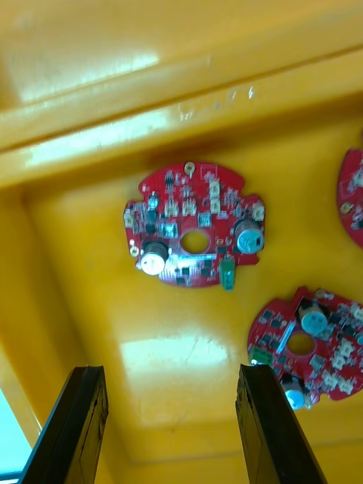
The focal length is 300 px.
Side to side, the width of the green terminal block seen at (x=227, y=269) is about 0.4 in.
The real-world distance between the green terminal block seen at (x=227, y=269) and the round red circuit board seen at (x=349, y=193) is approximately 3.4 in.
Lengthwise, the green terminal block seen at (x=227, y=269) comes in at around 0.8 in.
